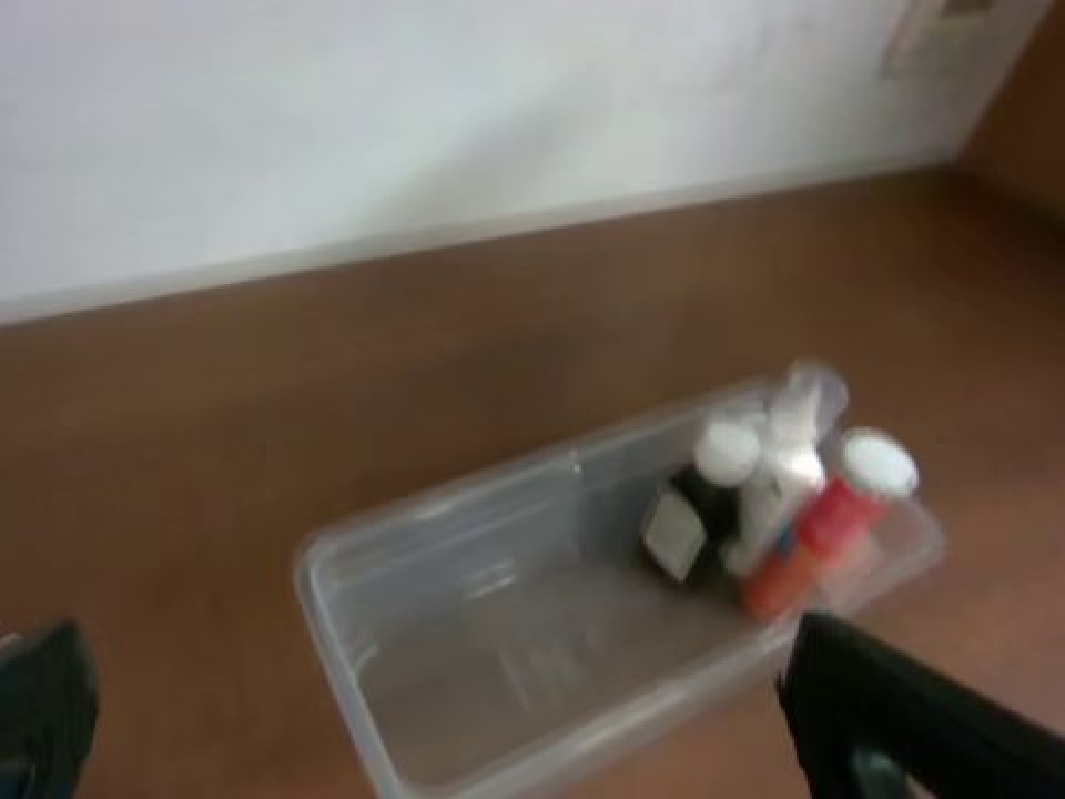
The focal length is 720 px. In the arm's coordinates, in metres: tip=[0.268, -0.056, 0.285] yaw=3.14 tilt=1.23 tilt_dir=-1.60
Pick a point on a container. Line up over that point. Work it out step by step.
Container: at (520, 651)
Going straight down, the gripper lands: below the picture
Error right in the picture: about 0.070 m
Error up in the picture: about 0.142 m
Picture right, in the arm's axes = (cos(yaw), sin(yaw)) = (cos(3.14), sin(3.14)) = (-1.000, 0.002)
Picture up, in the arm's axes = (-sin(yaw), cos(yaw)) = (-0.002, -1.000)
Move = error right * picture right + error up * picture up = 0.070 * (-1.000, 0.002) + 0.142 * (-0.002, -1.000) = (-0.070, -0.142) m
New position = tip + move = (0.268, -0.056) + (-0.070, -0.142) = (0.198, -0.198) m
Distance to move = sqrt((-0.070)^2 + (-0.142)^2) = 0.158 m
Lined up to begin with (within 0.02 m)? 0.158 >= 0.02, so no
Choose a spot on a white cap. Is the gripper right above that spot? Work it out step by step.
White cap: at (726, 447)
Going straight down, the gripper lands: below the picture
Error right in the picture: about 0.167 m
Error up in the picture: about 0.207 m
Picture right, in the arm's axes = (cos(yaw), sin(yaw)) = (cos(3.14), sin(3.14)) = (-1.000, 0.002)
Picture up, in the arm's axes = (-sin(yaw), cos(yaw)) = (-0.002, -1.000)
Move = error right * picture right + error up * picture up = 0.167 * (-1.000, 0.002) + 0.207 * (-0.002, -1.000) = (-0.167, -0.207) m
New position = tip + move = (0.268, -0.056) + (-0.167, -0.207) = (0.101, -0.263) m
Distance to move = sqrt((-0.167)^2 + (-0.207)^2) = 0.266 m
Lined up (within 0.02 m)? 0.266 >= 0.02, so no
